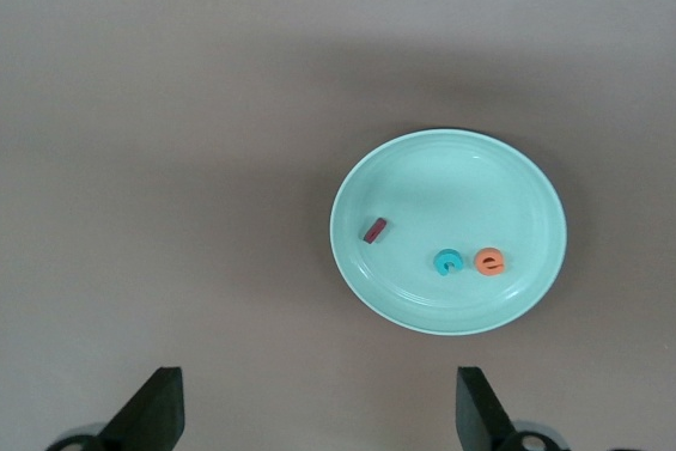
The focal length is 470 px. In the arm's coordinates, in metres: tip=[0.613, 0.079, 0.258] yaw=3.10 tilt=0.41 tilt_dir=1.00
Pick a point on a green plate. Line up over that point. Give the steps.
Green plate: pixel (527, 177)
Spot straight below the gripper: (401, 151)
Error right in the image: about 0.102 m
Error up in the image: about -0.018 m
Image right, in the arm's axes = (cos(yaw), sin(yaw)) = (cos(3.10), sin(3.10)) = (-0.999, 0.042)
Image up, in the arm's axes = (-sin(yaw), cos(yaw)) = (-0.042, -0.999)
Move = error right * image right + error up * image up = 0.102 * (-0.999, 0.042) + (-0.018) * (-0.042, -0.999) = (-0.101, 0.022) m
Target = tip + move = (0.613, 0.079) + (-0.101, 0.022) = (0.512, 0.101) m
Distance to move = sqrt((-0.101)^2 + 0.022^2) = 0.103 m
Lined up before moving (within 0.02 m)? 0.103 >= 0.02, so no
